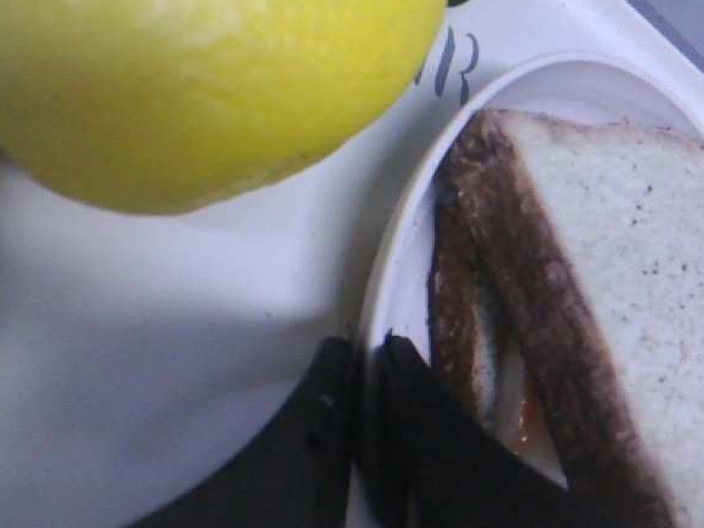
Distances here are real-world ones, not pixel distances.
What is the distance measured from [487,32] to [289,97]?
0.150m

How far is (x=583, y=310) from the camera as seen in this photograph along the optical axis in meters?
0.130

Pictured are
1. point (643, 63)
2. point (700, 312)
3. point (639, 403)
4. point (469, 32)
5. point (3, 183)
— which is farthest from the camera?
point (643, 63)

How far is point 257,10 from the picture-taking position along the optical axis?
7.5cm

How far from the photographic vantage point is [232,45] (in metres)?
0.075

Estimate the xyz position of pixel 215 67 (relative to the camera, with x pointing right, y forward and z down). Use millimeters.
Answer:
(-17, 76, -25)

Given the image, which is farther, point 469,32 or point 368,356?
point 469,32

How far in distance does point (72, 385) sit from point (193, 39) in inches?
2.57

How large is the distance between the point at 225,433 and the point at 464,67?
13.9 cm

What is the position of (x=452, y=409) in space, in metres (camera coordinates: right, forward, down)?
(0.015, 0.089, 0.021)

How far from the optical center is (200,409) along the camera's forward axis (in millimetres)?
120

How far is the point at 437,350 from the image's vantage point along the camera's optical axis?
0.149 metres

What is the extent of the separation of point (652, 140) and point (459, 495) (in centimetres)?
14.2

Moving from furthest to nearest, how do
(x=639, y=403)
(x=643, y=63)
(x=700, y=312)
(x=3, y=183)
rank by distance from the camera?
(x=643, y=63)
(x=700, y=312)
(x=639, y=403)
(x=3, y=183)

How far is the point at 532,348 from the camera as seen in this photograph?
13.6 cm

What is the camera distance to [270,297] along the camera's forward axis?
0.134m

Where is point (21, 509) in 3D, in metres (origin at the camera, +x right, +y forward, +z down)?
(-0.053, 0.098, 0.039)

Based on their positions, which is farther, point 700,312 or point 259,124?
point 700,312

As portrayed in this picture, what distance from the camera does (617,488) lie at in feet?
0.408

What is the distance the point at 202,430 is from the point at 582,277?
87mm

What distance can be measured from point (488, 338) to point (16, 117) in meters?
0.111

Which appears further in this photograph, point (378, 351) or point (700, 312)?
point (700, 312)

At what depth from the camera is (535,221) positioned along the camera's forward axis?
0.443 ft
